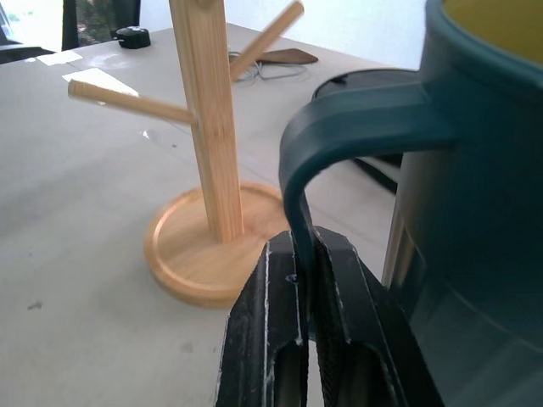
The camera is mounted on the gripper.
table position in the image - 75,211
